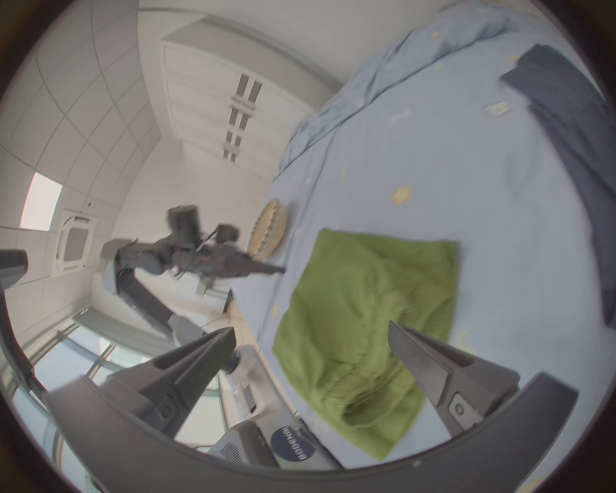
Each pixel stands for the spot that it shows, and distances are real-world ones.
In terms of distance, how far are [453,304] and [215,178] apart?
3.063 m

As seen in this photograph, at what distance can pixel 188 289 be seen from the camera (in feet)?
9.437

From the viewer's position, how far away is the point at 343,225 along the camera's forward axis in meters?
0.345

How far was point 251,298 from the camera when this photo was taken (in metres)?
0.671

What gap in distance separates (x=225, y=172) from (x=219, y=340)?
2935 mm

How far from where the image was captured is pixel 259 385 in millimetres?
345

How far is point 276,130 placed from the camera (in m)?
1.403

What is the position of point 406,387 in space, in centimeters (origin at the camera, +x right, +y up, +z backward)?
(10.5, -14.8, -12.6)

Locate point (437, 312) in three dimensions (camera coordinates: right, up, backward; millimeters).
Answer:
(139, -69, -142)

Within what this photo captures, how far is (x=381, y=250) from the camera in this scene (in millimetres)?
229

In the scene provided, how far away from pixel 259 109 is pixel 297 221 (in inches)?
53.17

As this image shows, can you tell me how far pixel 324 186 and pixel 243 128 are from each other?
1.604 m

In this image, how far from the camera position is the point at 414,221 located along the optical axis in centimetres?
21.0

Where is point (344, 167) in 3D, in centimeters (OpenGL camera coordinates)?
(10.5, 22.5, -43.3)

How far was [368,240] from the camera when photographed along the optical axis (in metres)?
0.255

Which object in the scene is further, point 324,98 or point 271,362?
point 324,98

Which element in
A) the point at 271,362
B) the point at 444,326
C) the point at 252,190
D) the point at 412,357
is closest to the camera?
the point at 412,357

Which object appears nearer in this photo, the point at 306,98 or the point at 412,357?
the point at 412,357

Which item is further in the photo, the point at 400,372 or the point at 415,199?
the point at 415,199

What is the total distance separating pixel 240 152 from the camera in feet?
6.256

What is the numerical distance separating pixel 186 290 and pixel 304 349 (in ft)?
12.042

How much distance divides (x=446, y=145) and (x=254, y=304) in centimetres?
71.2

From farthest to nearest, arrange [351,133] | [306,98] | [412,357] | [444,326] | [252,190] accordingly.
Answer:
1. [252,190]
2. [306,98]
3. [351,133]
4. [444,326]
5. [412,357]
